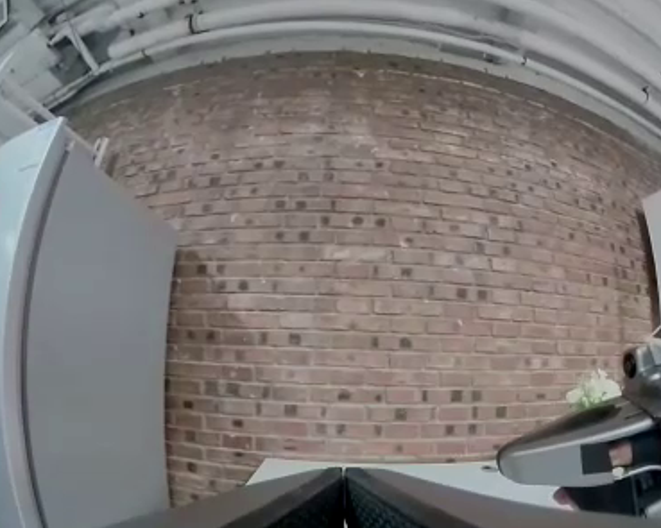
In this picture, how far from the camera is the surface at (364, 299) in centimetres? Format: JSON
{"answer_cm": 89.2}

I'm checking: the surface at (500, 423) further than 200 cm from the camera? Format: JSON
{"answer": false}

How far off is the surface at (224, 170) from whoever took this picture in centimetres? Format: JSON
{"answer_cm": 108.3}

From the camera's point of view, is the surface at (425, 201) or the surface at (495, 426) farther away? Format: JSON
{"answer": "surface at (425, 201)"}

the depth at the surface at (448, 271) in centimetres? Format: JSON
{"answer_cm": 91.7}

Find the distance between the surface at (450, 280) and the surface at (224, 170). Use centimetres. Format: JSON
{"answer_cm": 95.8}

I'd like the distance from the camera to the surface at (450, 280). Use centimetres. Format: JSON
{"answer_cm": 90.7}

